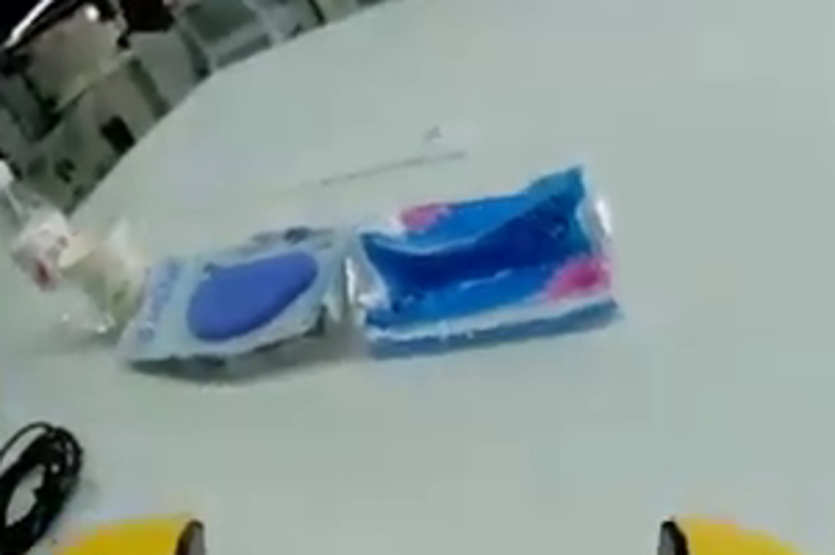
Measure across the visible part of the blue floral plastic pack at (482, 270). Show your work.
Real size ≈ 13.4 cm
Edge pixels: (355, 303), (605, 240)
Size in pixels = sqrt((605 - 355)^2 + (303 - 240)^2) = 258 px
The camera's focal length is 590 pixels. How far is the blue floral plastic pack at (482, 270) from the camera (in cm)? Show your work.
Distance = focal length * real size / size in pixels = 590 * 13.4 / 258 = 30.6 cm
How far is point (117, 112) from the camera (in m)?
4.21
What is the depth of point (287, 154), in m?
0.59
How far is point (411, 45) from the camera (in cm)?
70.3
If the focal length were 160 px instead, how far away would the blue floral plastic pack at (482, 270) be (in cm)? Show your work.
Distance = focal length * real size / size in pixels = 160 * 13.4 / 258 = 8.3 cm
